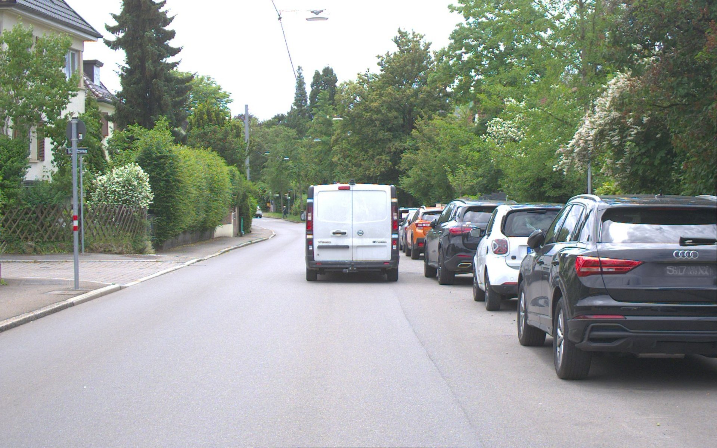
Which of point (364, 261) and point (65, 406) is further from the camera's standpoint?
point (364, 261)

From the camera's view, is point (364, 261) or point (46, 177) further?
point (46, 177)

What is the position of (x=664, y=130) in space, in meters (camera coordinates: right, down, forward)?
(5.20, -1.49, 21.54)

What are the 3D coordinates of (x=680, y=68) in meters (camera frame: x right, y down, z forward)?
(4.45, -2.05, 17.57)

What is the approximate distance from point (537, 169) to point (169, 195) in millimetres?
13625

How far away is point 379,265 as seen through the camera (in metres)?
24.2

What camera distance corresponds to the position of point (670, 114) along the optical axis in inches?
743

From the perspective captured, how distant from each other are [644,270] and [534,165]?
22.8 m

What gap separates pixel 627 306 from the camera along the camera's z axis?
10.1 metres

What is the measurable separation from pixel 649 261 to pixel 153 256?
2546 cm

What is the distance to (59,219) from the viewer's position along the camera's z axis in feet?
116

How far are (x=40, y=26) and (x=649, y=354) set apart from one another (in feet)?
111

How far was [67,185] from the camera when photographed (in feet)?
117

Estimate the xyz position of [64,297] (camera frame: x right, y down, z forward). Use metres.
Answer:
(-4.47, 1.18, 19.61)

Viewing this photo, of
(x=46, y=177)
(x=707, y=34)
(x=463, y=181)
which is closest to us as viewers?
(x=707, y=34)

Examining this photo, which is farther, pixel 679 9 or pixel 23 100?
pixel 23 100

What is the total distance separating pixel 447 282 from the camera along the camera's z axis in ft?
80.4

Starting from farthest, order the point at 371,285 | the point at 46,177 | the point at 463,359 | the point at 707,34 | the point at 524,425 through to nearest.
the point at 46,177 > the point at 371,285 > the point at 707,34 > the point at 463,359 > the point at 524,425

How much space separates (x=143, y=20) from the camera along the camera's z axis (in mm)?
56335

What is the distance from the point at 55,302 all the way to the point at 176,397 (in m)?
9.57

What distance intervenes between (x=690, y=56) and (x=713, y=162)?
6.91 ft

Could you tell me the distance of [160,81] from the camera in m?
57.0

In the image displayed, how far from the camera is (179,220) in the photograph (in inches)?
1668
